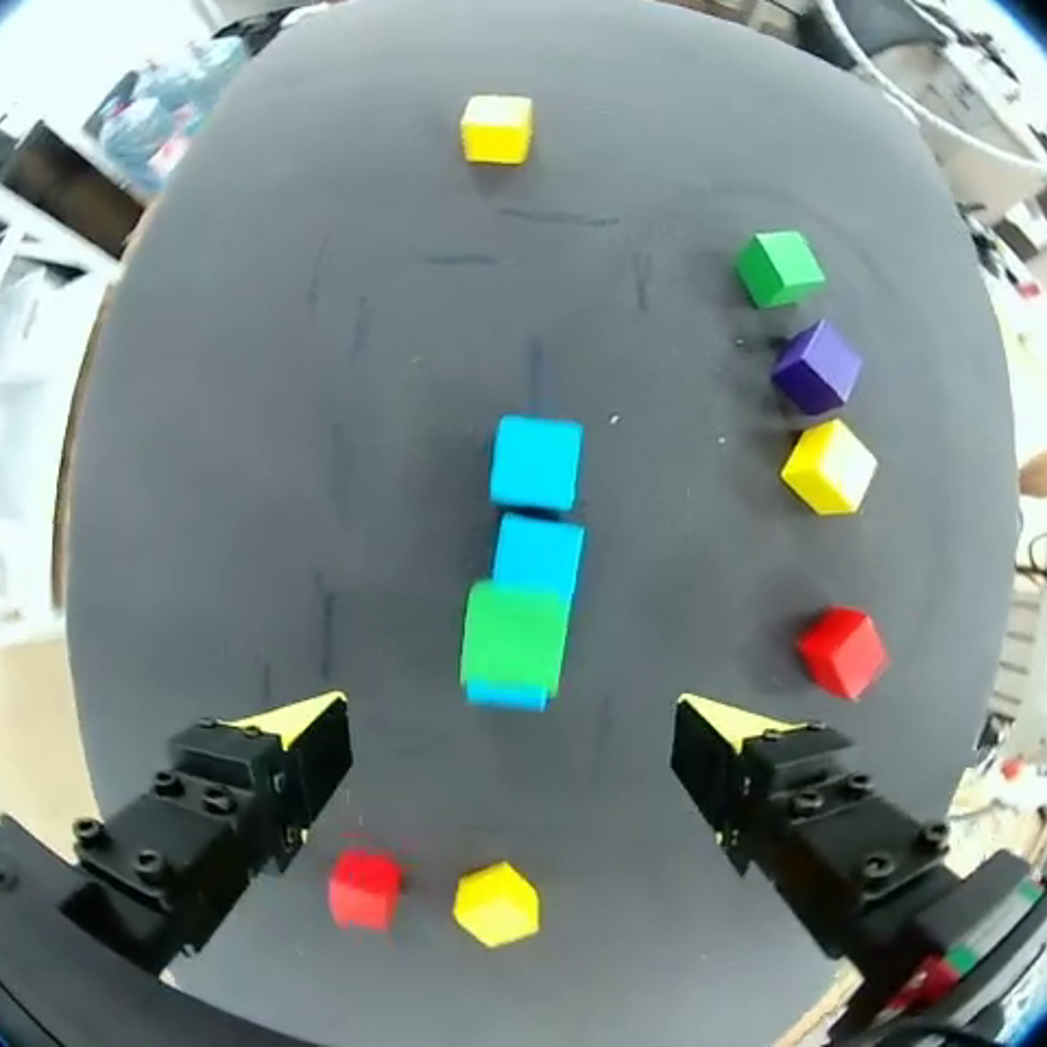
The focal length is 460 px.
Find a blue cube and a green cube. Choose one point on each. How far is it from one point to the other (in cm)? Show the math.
Blue cube: at (535, 448), depth ~ 16.2 cm
Green cube: at (515, 627), depth ~ 13.5 cm
Offset across the image ~ 5.9 cm
Depth offset = 16.2 - 13.5 = 2.7 cm
Distance = sqrt(offset across the image**2 + depth offset**2) = sqrt(5.9**2 + 2.7**2) = 6.5 cm
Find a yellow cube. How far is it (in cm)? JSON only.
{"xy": [829, 470], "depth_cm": 15.8}
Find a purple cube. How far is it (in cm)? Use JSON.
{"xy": [816, 371], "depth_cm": 15.8}
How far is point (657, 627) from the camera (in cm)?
19.0
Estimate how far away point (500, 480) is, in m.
0.162
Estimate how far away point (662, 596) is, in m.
0.190
